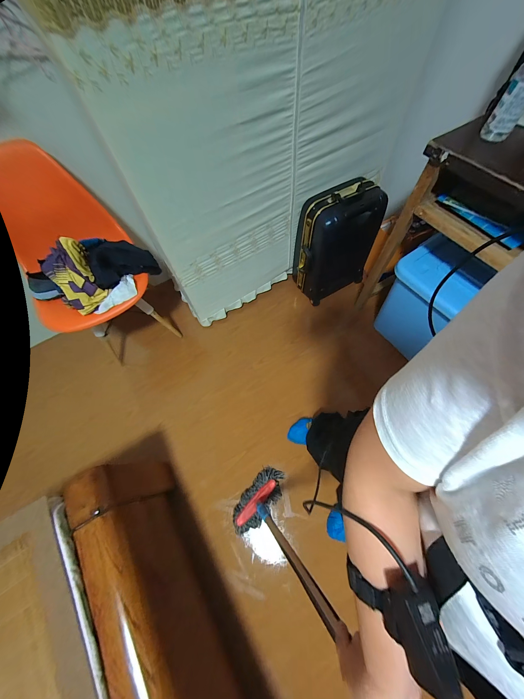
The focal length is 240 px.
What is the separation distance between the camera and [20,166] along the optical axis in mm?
835

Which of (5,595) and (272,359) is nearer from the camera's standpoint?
(5,595)

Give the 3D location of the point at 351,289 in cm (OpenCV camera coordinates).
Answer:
(53.9, -36.2, 142.2)

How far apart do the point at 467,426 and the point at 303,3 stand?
1034mm

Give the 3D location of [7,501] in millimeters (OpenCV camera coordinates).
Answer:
(-1092, 654, 1010)

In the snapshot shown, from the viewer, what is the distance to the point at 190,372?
51.19 inches

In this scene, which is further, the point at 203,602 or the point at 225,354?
the point at 225,354

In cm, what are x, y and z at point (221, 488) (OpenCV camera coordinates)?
(-17.9, 61.1, 103.5)

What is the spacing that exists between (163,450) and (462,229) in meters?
1.45

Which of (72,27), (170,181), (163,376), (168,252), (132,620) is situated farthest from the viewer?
(163,376)

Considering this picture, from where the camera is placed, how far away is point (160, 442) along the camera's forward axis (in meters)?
1.15

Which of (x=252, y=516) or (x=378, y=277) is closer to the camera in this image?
(x=252, y=516)

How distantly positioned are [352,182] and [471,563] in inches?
49.10

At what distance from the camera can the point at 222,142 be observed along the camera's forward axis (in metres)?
0.74

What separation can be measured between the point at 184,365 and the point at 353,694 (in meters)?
1.24

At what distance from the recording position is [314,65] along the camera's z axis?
0.70 metres

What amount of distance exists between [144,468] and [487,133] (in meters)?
1.57

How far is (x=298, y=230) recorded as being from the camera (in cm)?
119.5

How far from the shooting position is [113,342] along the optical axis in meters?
1.30

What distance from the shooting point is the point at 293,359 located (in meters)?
1.25

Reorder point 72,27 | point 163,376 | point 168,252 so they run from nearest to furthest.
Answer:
point 72,27 → point 168,252 → point 163,376

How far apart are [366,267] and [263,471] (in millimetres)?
1194

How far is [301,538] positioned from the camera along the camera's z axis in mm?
929
